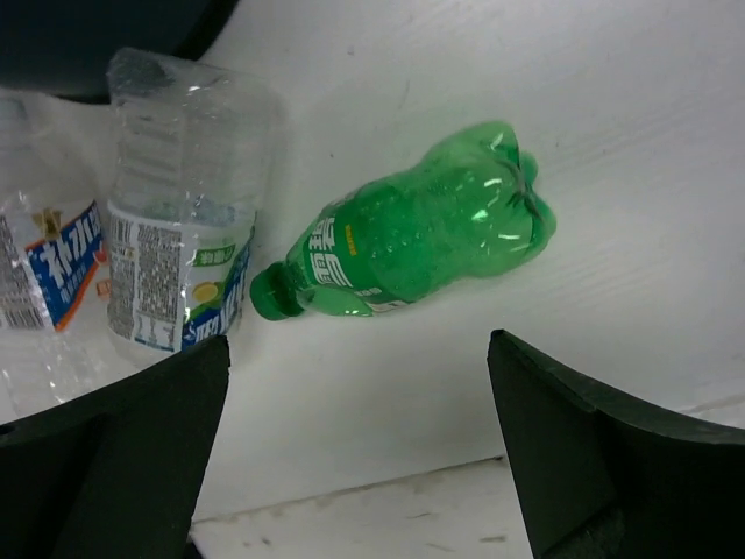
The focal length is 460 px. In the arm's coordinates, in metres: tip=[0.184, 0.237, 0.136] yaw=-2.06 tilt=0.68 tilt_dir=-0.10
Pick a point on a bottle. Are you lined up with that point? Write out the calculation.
Bottle: at (463, 214)
Spot straight below the gripper: (399, 296)
Error right in the image ≈ 0.027 m
Error up in the image ≈ 0.036 m
Image right, in the arm's axes = (cos(yaw), sin(yaw)) = (cos(-2.06), sin(-2.06)) = (-0.470, -0.883)
Image up, in the arm's axes = (-sin(yaw), cos(yaw)) = (0.883, -0.470)
Move = error right * image right + error up * image up = 0.027 * (-0.470, -0.883) + 0.036 * (0.883, -0.470) = (0.019, -0.041) m
New position = tip + move = (0.184, 0.237) + (0.019, -0.041) = (0.203, 0.196) m
Length of the move = sqrt(0.019^2 + (-0.041)^2) = 0.045 m
Lined up (within 0.02 m)? 0.045 >= 0.02, so no
